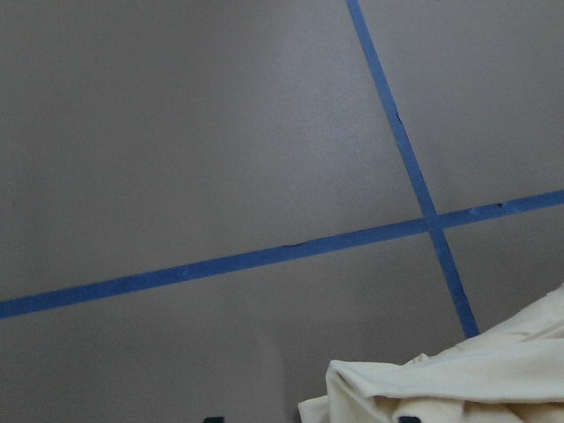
The surface at (63, 102) lies at roughly 301 millimeters from the camera.
Measured point to point, the surface at (92, 293) and the surface at (241, 27) are 233 millimeters apart.
Of the pair the surface at (521, 143) and the surface at (92, 293), the one farther out is the surface at (521, 143).
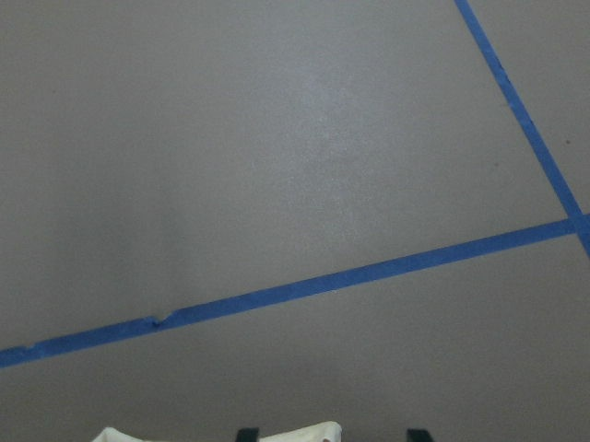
The surface at (374, 146) lies at roughly 293 millimeters from the camera.
Measured point to point, the surface at (546, 368) and the surface at (365, 178) are 152 millimeters apart.
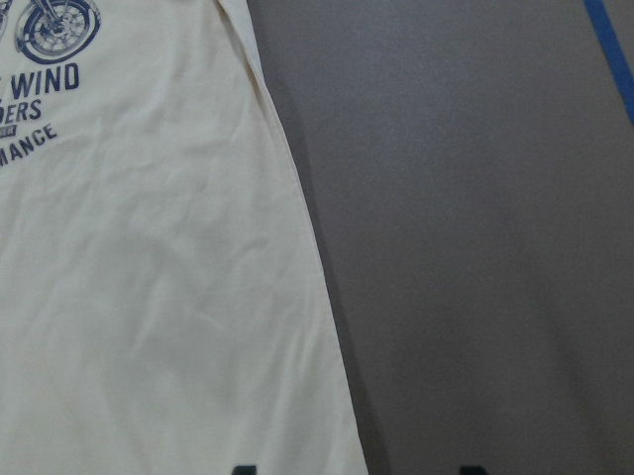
The surface at (451, 257) lies at roughly 216 millimeters from the camera.
Measured point to point, the surface at (403, 326) and the surface at (451, 257) are 40 millimeters apart.
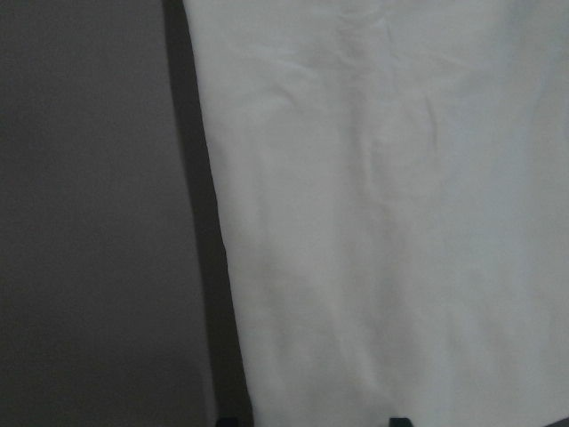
The surface at (176, 292) lies at roughly 164 millimeters from the camera.
Measured point to point, the surface at (176, 292) and the surface at (42, 249) are 52 millimeters apart.
